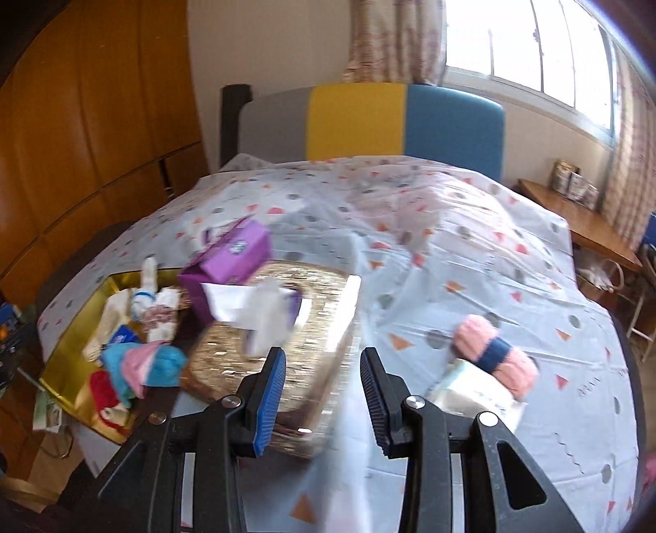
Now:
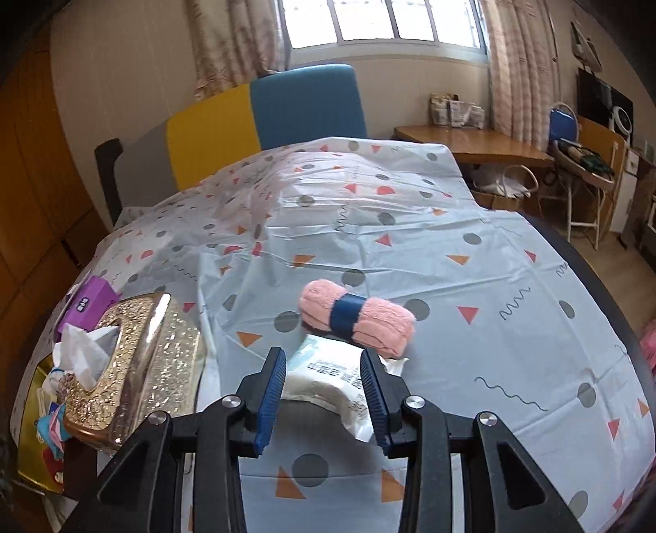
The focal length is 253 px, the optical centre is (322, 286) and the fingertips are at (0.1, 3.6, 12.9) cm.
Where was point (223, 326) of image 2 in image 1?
[377, 322]
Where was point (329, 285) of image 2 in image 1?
[485, 323]
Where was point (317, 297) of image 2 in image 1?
[478, 331]
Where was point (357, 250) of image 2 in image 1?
[497, 297]
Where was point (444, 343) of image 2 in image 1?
[542, 399]
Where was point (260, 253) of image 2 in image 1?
[421, 266]
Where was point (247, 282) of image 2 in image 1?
[406, 289]
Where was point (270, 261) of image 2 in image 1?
[427, 277]
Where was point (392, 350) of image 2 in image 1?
[519, 393]
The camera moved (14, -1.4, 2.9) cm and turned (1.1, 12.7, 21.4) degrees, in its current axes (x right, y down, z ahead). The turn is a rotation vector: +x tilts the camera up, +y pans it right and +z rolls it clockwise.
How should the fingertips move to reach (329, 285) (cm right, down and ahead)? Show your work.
In image 1: (485, 323)
Lens distortion: too large to triangulate
Estimated depth ≈ 27.7 cm
Right of the camera = (x - centre x) × depth / focal length = (329 - 322) × 27.7 / 253 = 0.8 cm
Down from the camera = (y - centre y) × depth / focal length = (285 - 286) × 27.7 / 253 = -0.1 cm
From the fingertips = (right, down, depth) - fingertips = (0.8, -0.1, 27.7) - (0.1, 3.6, 12.9) = (0.7, -3.7, 14.8) cm
If I closed now, would that point be between the fingertips? no
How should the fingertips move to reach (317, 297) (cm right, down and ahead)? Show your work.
In image 1: (478, 331)
Lens distortion: too large to triangulate
Estimated depth ≈ 26.7 cm
Right of the camera = (x - centre x) × depth / focal length = (317 - 322) × 26.7 / 253 = -0.5 cm
Down from the camera = (y - centre y) × depth / focal length = (297 - 286) × 26.7 / 253 = 1.2 cm
From the fingertips = (right, down, depth) - fingertips = (-0.5, 1.2, 26.7) - (0.1, 3.6, 12.9) = (-0.6, -2.4, 13.8) cm
If I closed now, would that point be between the fingertips? no
